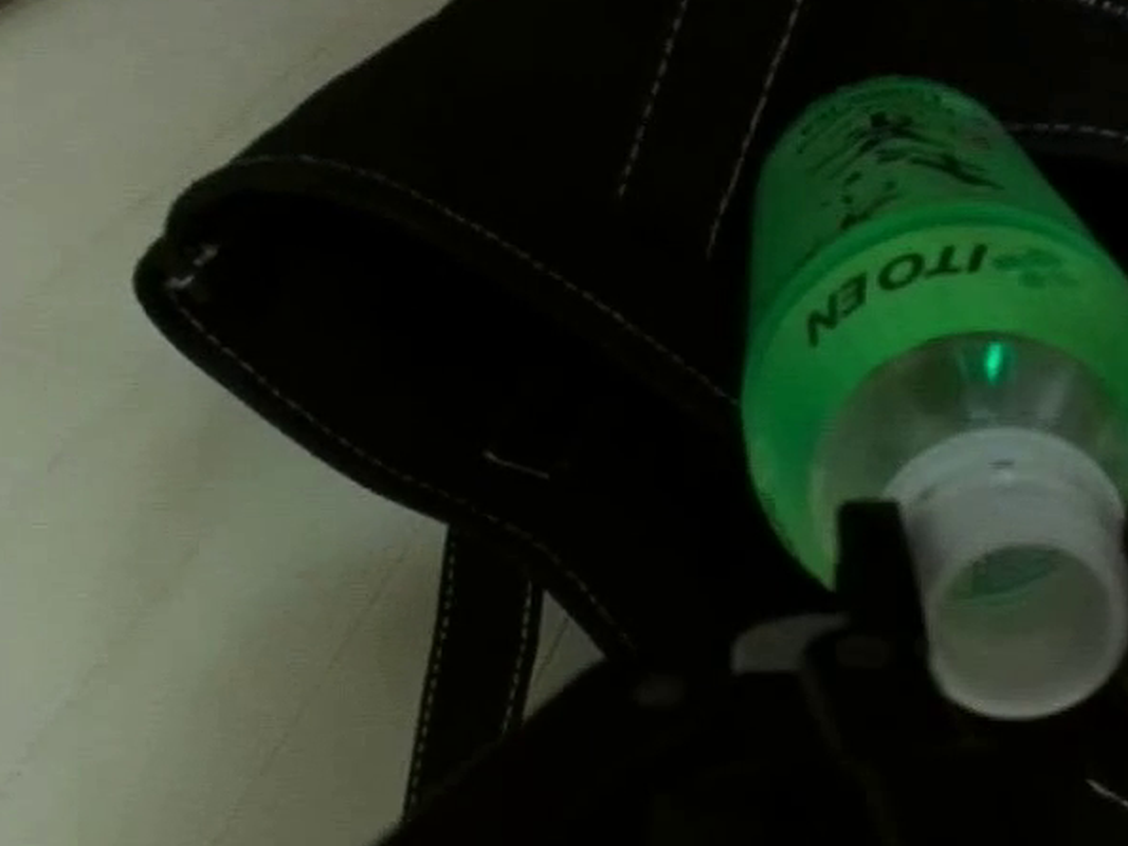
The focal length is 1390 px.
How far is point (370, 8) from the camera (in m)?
1.026
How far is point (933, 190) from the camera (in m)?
0.219
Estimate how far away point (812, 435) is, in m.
0.201
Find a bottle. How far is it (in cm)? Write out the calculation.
Location: (960, 378)
Edges: (783, 540), (1114, 264)
Span in pixels = √((1114 − 783)² + (540 − 264)²) = 431 px
Actual span ≈ 6.3 cm
Distance = focal length × actual span / span in pixels = 1390 × 6.3 / 431 = 20.3 cm
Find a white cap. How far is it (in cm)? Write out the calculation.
Location: (1011, 501)
Edges: (986, 430), (1058, 709)
Span in pixels = √((1058 − 986)² + (709 − 430)²) = 288 px
Actual span ≈ 3.5 cm
Distance = focal length × actual span / span in pixels = 1390 × 3.5 / 288 = 16.9 cm
